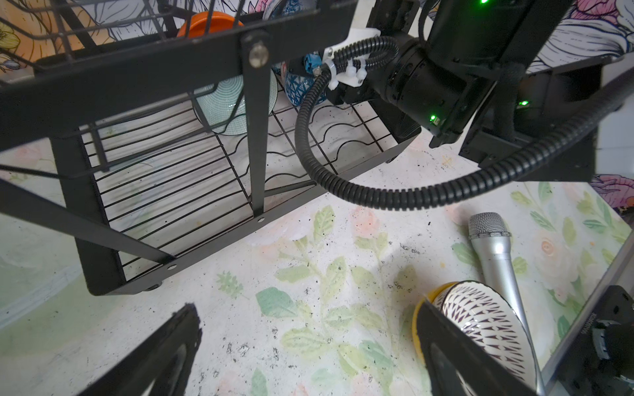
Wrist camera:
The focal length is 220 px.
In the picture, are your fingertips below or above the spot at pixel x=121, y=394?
above
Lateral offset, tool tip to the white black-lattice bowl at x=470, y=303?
right 7.7 inches
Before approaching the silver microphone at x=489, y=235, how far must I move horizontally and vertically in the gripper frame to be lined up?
right 10.1 inches; down 4.1 inches
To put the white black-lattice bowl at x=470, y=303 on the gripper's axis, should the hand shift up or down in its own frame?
down
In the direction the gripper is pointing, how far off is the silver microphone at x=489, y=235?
7.4 inches
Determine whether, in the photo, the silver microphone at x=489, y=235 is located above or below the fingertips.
above
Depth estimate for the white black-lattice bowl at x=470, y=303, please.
10.5 inches
